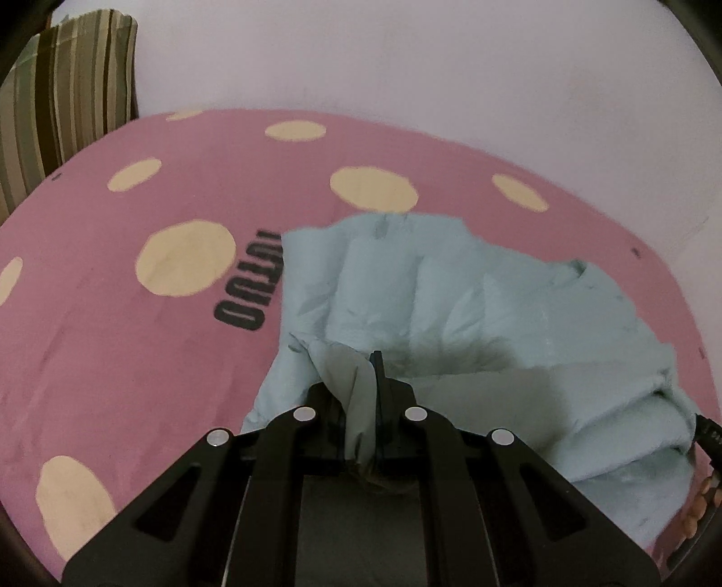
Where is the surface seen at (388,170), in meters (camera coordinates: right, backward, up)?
(0.038, -0.354, 0.168)

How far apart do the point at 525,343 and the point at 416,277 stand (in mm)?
101

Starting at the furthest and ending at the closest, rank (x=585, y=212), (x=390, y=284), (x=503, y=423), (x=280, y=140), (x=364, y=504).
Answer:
(x=585, y=212) > (x=280, y=140) > (x=390, y=284) > (x=503, y=423) > (x=364, y=504)

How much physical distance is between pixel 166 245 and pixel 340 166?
0.235 metres

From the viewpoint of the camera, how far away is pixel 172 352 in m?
0.160

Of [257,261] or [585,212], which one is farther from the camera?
[585,212]

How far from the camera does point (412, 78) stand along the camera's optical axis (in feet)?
1.408

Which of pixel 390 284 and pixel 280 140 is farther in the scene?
pixel 280 140

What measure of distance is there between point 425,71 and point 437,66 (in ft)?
0.087

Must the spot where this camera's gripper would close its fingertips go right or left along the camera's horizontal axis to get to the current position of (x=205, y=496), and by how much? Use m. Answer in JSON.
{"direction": "left", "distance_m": 0.034}

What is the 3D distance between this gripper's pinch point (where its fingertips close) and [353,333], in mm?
37

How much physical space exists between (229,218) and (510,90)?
55.9 centimetres

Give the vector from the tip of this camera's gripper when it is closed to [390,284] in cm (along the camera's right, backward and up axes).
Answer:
(2.1, -6.2, 4.1)

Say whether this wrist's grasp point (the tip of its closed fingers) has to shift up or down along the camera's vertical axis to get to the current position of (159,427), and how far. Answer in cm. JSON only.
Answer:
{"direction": "down", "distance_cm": 4.8}

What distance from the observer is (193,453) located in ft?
0.181

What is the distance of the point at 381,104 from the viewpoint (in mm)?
486

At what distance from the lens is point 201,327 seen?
0.582ft

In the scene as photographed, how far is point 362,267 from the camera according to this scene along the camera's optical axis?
0.651ft

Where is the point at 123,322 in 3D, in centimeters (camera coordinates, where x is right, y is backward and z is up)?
(-18.9, -16.2, -2.3)

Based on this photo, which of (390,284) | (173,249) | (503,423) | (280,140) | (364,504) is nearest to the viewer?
(364,504)

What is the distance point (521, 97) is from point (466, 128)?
0.148 m

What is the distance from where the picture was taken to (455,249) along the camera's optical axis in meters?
0.242

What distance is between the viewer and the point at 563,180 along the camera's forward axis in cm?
48.0

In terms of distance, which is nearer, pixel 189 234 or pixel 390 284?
pixel 390 284

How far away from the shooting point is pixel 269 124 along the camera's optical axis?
0.429 metres

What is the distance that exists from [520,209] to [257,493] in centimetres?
43.8

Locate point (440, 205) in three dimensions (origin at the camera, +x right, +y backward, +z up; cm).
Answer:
(9.6, -31.6, 10.6)
